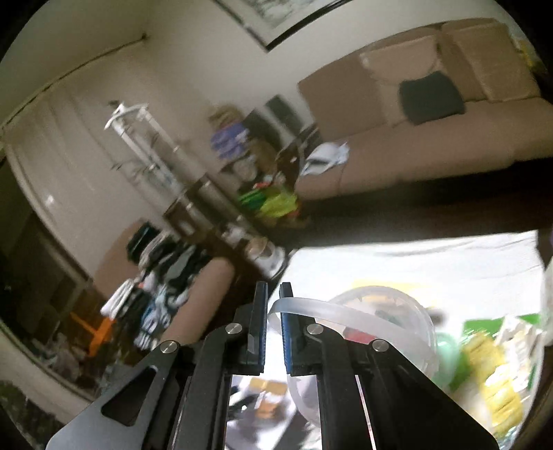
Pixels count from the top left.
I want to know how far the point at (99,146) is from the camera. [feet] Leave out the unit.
3.8
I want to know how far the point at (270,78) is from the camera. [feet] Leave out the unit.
4.7
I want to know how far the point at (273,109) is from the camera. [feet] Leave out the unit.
5.1
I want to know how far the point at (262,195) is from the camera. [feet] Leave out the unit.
5.6
